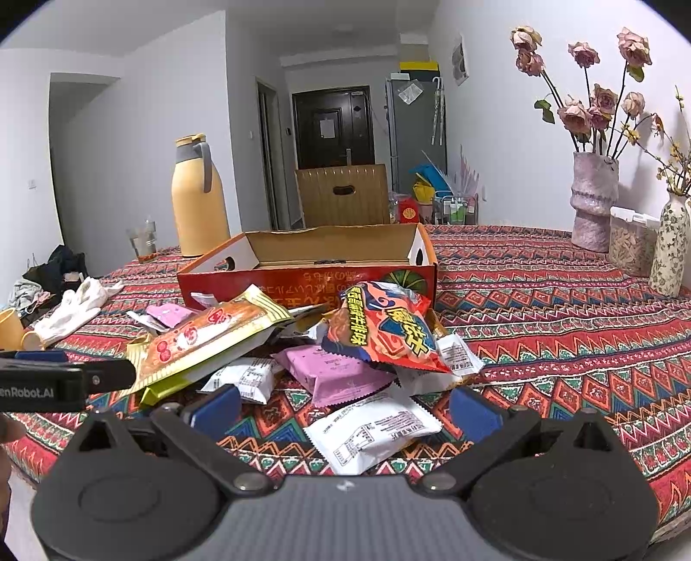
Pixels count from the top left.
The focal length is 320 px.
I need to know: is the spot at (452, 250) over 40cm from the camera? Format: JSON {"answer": true}
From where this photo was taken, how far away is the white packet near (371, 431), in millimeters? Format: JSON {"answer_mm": 199}
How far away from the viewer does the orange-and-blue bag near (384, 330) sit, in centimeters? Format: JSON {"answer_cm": 23.7}
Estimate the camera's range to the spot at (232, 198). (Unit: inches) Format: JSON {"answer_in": 108.3}
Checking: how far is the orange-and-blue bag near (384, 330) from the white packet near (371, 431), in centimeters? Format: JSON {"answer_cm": 7.6}
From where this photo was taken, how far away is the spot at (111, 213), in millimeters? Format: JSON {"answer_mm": 2837}
